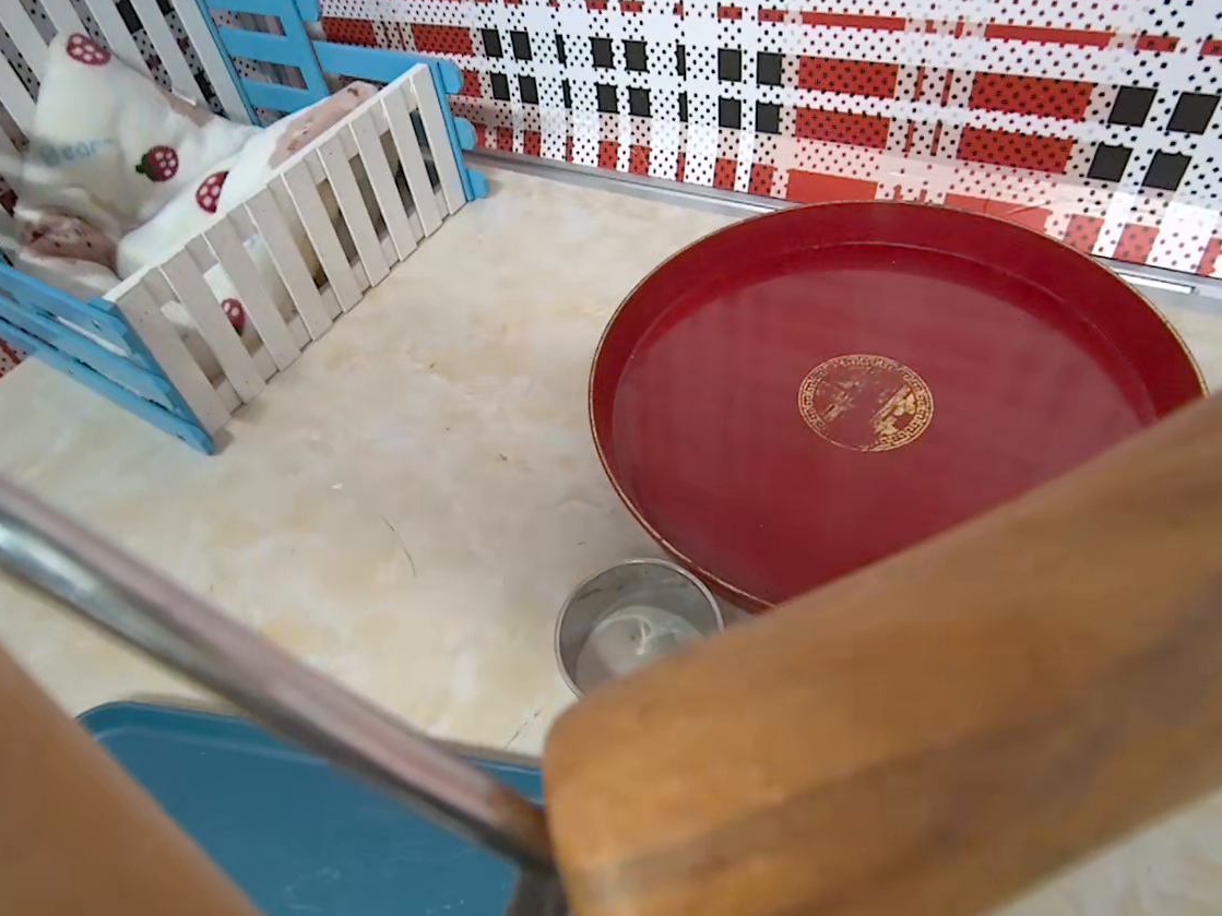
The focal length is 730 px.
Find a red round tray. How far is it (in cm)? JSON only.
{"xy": [867, 361], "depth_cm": 43.0}
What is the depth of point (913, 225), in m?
0.479
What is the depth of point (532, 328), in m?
0.497
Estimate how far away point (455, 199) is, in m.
0.595
